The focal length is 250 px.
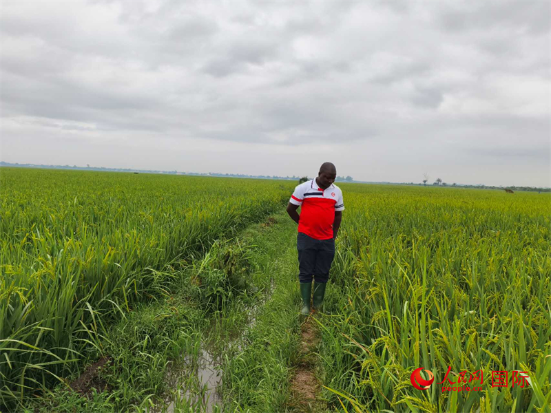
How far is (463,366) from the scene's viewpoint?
164cm

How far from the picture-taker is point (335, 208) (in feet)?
12.4

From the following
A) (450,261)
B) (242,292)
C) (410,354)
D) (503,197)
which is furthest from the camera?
(503,197)

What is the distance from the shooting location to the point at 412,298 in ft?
7.43

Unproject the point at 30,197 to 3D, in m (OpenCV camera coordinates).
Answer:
(-7.38, -0.28, 7.55)

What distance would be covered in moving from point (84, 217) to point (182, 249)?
95.7 inches

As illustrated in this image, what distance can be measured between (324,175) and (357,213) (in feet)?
15.2

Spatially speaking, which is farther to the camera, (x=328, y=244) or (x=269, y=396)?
(x=328, y=244)

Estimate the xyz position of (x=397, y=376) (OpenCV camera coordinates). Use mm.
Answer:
(935, 1299, 1916)

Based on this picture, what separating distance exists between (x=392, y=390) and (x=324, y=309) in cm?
154

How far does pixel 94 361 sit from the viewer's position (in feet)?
8.08

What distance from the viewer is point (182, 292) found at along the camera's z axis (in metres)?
3.80

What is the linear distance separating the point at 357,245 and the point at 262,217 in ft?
19.1

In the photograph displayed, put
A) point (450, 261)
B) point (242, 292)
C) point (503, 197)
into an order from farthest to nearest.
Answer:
1. point (503, 197)
2. point (242, 292)
3. point (450, 261)

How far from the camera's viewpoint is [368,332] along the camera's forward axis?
2.73 metres

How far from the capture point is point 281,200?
52.2ft

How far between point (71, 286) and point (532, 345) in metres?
4.05

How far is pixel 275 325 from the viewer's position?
10.5 ft

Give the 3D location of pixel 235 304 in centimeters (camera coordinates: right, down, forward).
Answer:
(-60, 148, 378)

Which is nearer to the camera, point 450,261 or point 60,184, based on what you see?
point 450,261

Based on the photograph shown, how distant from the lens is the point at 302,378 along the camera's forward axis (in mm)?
2475

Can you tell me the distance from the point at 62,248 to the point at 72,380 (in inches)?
68.3

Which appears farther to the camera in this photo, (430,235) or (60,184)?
(60,184)
